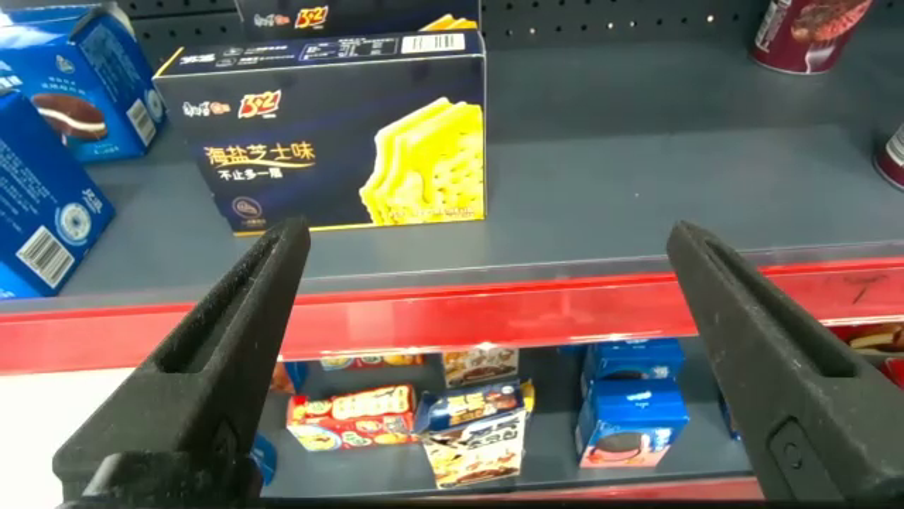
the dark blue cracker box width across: 10.6cm.
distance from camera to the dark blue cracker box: 24.5cm.
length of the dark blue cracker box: 15.7cm.
